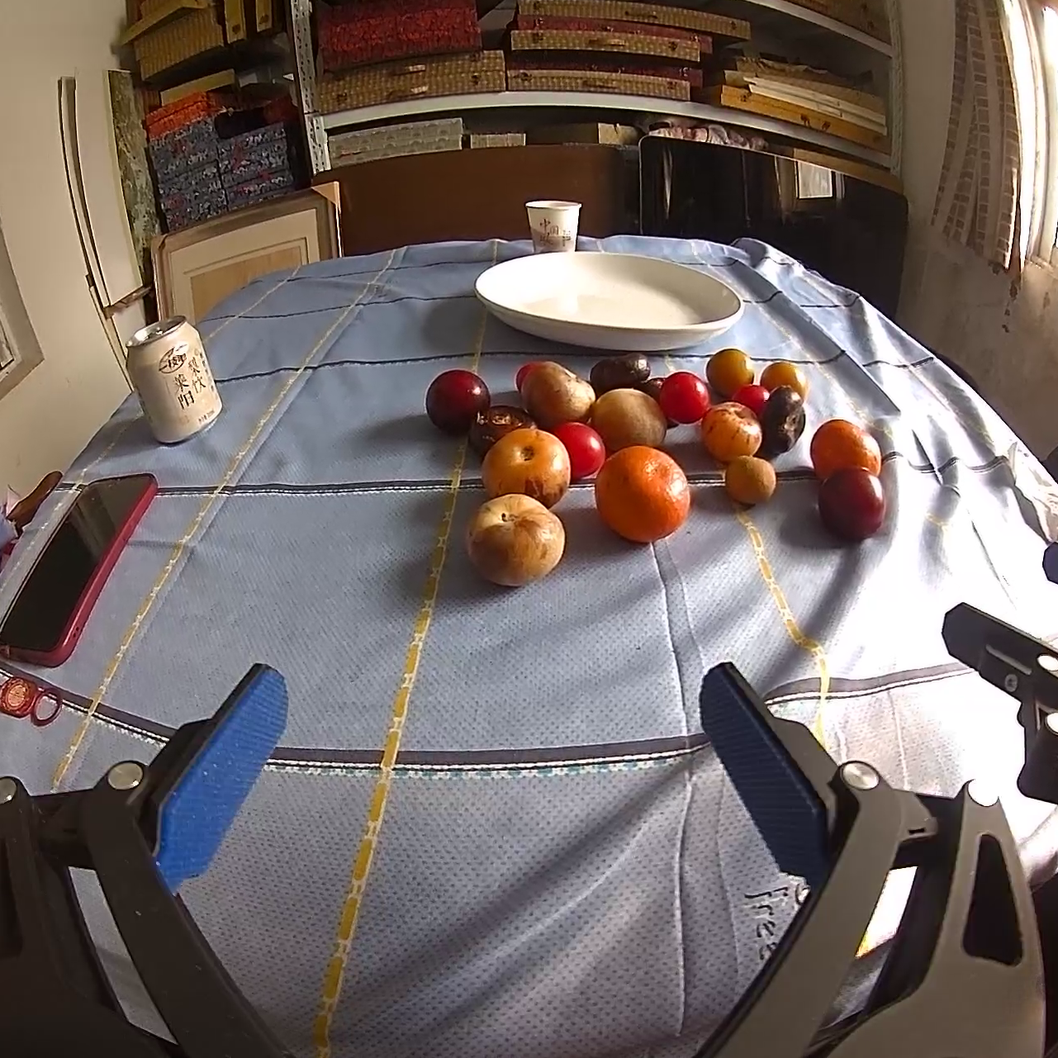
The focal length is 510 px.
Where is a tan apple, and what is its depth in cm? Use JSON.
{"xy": [518, 540], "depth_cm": 20.7}
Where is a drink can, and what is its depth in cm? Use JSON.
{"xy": [173, 382], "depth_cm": 31.4}
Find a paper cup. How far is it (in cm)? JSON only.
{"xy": [555, 225], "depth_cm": 56.9}
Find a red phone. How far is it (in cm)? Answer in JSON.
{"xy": [78, 553], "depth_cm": 24.9}
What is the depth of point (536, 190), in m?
1.21
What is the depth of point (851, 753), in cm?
13.4
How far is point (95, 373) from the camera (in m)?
1.10
